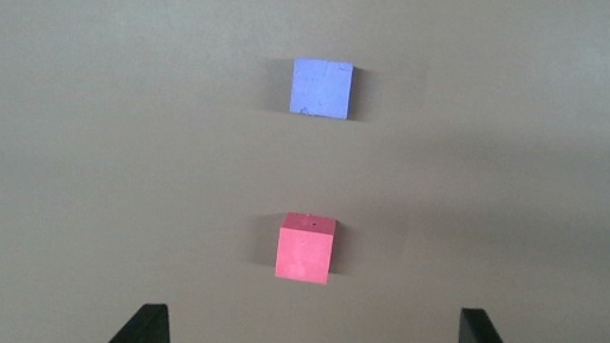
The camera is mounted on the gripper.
Planning a pinch grasp: is the pinkish-red cube @ <305, 248> narrower than the 10 cm finger gap? Yes or no?

Yes

How far does the pinkish-red cube @ <305, 248> sit from the purple-blue cube @ <323, 87>? Tell me briefly.

That's roughly 18.0 cm.

